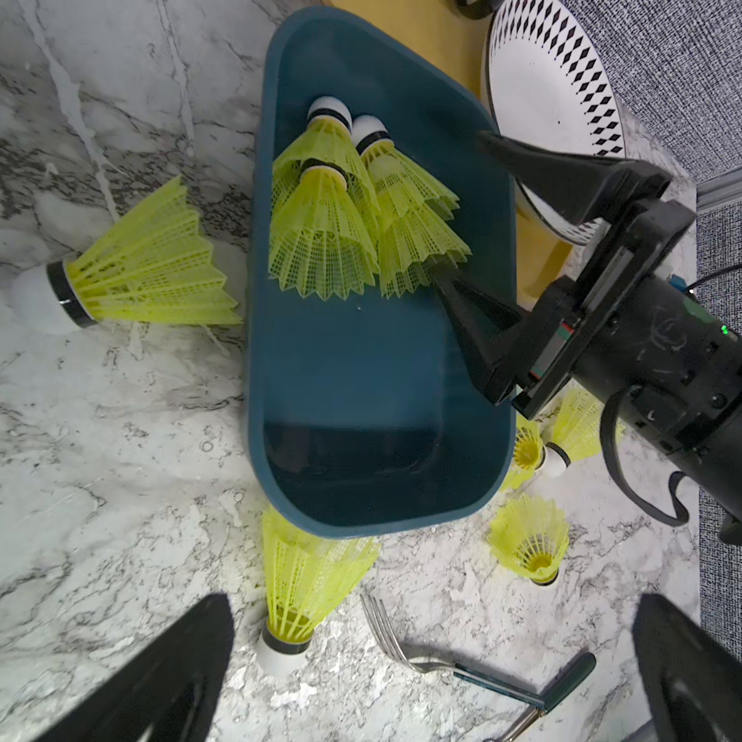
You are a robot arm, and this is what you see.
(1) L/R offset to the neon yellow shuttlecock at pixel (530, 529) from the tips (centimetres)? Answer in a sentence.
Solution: Compared with the fingertips, the neon yellow shuttlecock at pixel (530, 529) sits off to the side by 8.5 centimeters to the right.
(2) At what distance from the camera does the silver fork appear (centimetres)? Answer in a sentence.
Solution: The silver fork sits 26.5 centimeters from the camera.
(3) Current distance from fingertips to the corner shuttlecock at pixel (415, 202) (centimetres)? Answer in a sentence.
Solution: Right now, the corner shuttlecock at pixel (415, 202) is 20.5 centimeters from the gripper tips.
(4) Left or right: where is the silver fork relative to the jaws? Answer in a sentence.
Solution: For alignment with the silver fork, the direction of travel is left.
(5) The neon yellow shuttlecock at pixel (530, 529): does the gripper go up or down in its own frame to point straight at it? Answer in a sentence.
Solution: In the gripper frame, the vertical direction toward the neon yellow shuttlecock at pixel (530, 529) is down.
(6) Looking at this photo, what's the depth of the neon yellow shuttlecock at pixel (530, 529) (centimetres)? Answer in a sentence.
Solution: The distance from the camera to the neon yellow shuttlecock at pixel (530, 529) is 33.1 centimeters.
